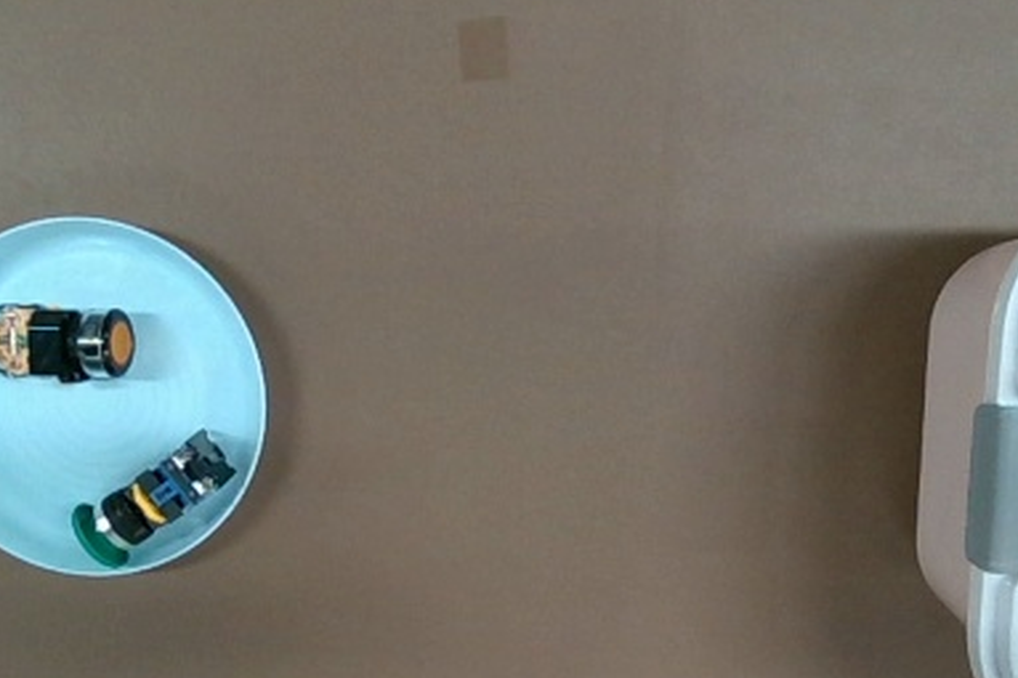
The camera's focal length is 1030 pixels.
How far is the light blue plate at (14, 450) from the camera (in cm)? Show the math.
Real size ≈ 18.3 cm
Edges: (86, 219), (86, 575)
Apparent size = 575 - 219 = 356 px
Depth = focal length × real size / apparent size = 1030 × 18.3 / 356 = 52.9 cm
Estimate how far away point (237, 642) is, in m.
0.562
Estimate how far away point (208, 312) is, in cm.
52.9
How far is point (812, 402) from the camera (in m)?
0.537
